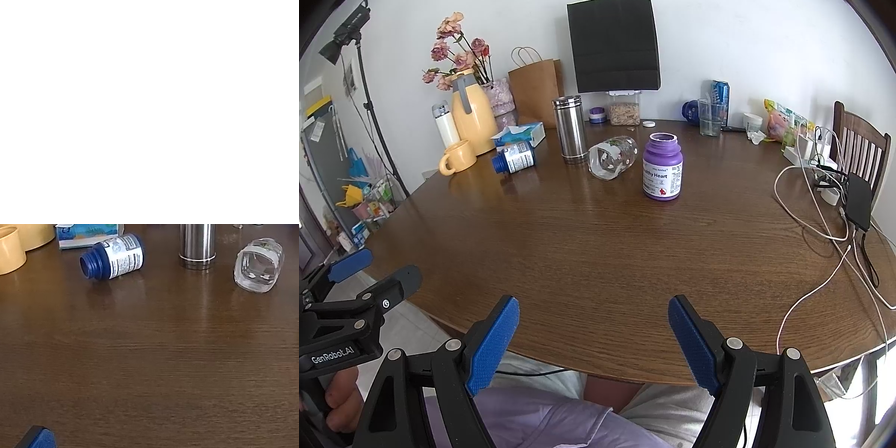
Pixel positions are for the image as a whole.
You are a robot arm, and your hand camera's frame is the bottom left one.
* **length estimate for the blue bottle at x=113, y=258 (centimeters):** 10
